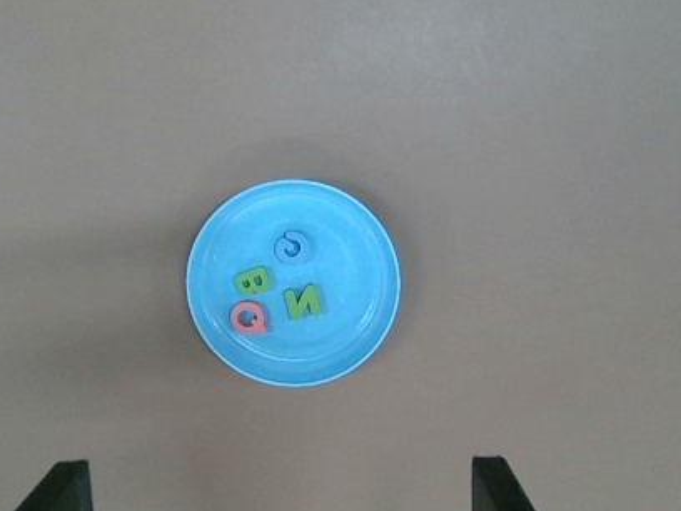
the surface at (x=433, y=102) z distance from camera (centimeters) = 59.0
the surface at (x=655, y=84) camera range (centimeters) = 59.1
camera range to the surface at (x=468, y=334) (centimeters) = 63.8
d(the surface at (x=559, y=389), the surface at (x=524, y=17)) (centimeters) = 36.0
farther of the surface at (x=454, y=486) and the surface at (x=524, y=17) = surface at (x=454, y=486)
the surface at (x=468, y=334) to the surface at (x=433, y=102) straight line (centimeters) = 22.6
